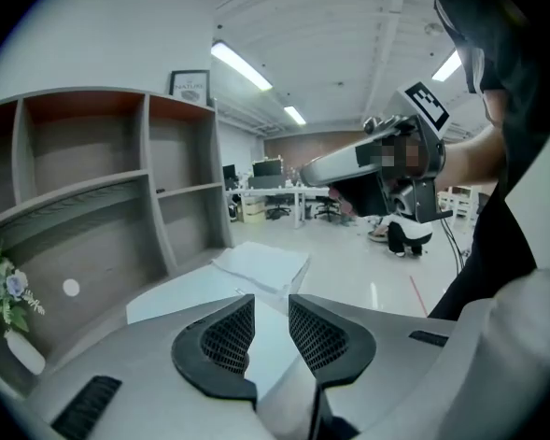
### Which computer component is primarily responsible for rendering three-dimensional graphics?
The graphics processing unit (GPU)

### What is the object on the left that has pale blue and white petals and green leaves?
A bunch of flowers

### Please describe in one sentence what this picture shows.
A wide-angle view past a gripper's two dark textured fingers shows an empty grey shelving unit, a person holding another handheld device, and an office with desks and chairs in the background.

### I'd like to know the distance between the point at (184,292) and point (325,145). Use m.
5.24 m

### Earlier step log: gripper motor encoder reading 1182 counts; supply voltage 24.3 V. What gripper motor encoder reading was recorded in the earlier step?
1182 counts

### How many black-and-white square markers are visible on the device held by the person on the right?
One

